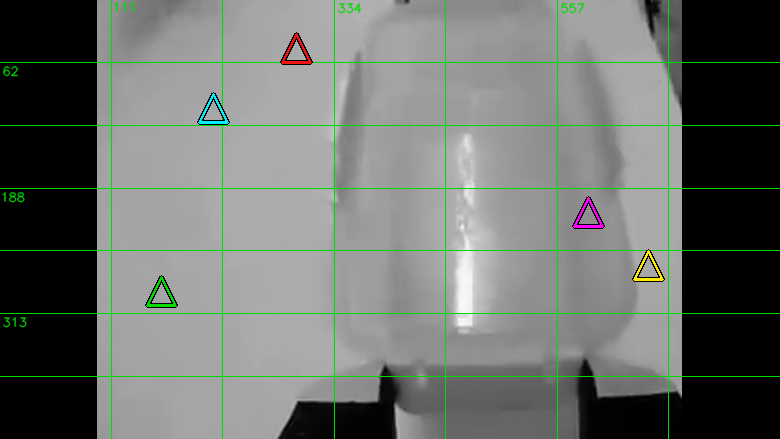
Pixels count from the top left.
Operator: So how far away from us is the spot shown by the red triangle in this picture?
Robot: About 13.0 in from the camera.
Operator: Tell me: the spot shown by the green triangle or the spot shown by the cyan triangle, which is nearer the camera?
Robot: The spot shown by the green triangle is closer to the camera.
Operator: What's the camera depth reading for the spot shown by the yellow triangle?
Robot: It's roughly 7.4 in from the lens.
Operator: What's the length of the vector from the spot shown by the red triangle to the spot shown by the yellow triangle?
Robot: It comes to 13.2 in.
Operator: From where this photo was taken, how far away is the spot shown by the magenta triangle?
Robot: I'd estimate 7.8 in.
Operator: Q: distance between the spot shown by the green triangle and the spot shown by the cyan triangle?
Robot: ~6.7 in
